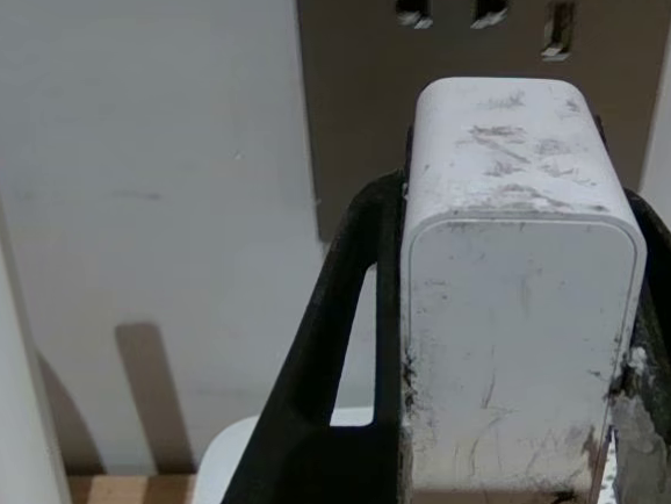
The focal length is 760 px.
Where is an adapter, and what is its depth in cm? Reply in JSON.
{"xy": [518, 318], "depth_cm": 9.5}
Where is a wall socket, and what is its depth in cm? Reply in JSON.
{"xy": [490, 51], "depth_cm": 18.5}
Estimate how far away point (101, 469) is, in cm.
26.4
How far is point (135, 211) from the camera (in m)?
0.209
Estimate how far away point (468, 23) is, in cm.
18.0
